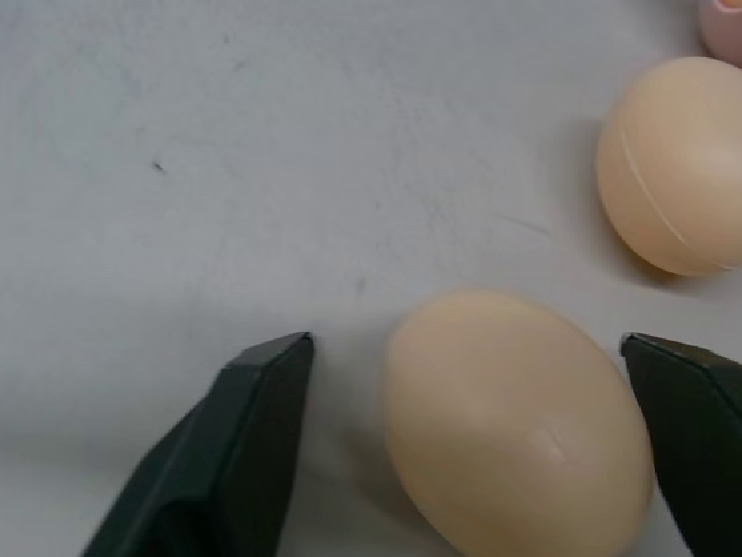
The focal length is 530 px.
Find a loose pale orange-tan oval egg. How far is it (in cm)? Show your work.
Position in the image: (517, 433)
Edges: (402, 322), (628, 548)
Size in pixels = sqrt((628 - 402)**2 + (548 - 322)**2) = 320 px
Actual size ~ 4.8 cm
Depth = focal length * actual size / size in pixels = 530 * 4.8 / 320 = 8.0 cm
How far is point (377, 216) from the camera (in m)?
0.116
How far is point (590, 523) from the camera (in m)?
0.073
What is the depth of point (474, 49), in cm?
14.1
